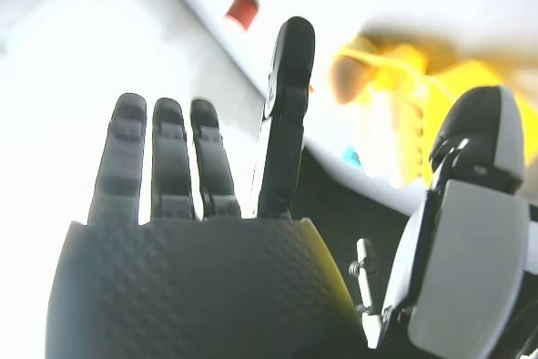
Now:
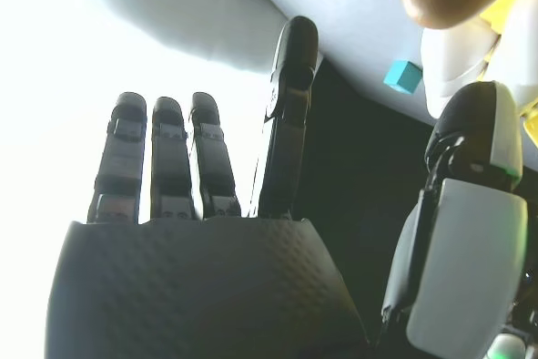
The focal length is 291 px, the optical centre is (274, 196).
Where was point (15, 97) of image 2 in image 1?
[107, 120]
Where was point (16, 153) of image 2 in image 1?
[93, 154]
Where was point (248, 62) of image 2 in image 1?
[249, 134]
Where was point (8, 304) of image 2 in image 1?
[39, 266]
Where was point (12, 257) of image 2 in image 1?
[58, 227]
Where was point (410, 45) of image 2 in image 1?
[353, 133]
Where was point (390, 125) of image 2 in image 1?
[349, 201]
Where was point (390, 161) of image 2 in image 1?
[349, 229]
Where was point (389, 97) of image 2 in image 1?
[348, 178]
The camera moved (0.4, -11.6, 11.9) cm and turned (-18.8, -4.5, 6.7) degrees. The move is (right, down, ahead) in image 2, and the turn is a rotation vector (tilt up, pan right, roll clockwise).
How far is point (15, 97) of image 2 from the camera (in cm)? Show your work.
Match in image 1: (107, 120)
Lens distortion: too large to triangulate
Depth by eye ≈ 23.4 cm
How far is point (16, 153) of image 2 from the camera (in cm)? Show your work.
Match in image 1: (93, 154)
Lens distortion: too large to triangulate
Depth by eye ≈ 25.1 cm
